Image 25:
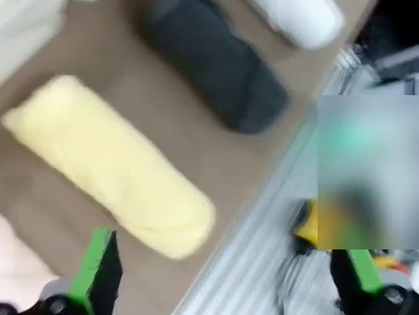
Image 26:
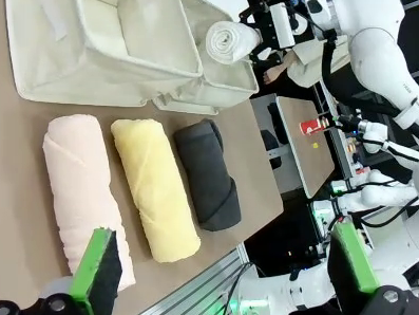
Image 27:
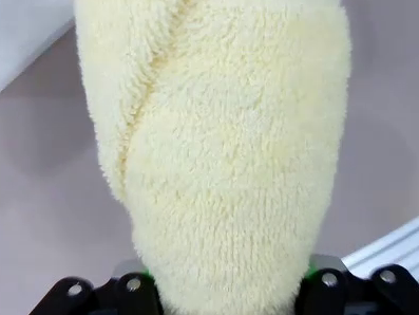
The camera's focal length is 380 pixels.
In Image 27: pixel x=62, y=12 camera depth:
28 centimetres.
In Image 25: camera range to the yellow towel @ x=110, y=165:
34 centimetres.
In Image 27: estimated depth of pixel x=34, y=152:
35 centimetres.
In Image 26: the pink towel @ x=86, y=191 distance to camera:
42 centimetres.
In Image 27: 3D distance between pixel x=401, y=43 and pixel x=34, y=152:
35 centimetres.
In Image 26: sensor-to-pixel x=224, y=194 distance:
71 centimetres.
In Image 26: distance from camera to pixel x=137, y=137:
55 centimetres.
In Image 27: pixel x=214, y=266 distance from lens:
9 centimetres.
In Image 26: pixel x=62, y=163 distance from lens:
42 centimetres.
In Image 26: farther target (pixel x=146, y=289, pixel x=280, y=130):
Pixel x=280, y=130.
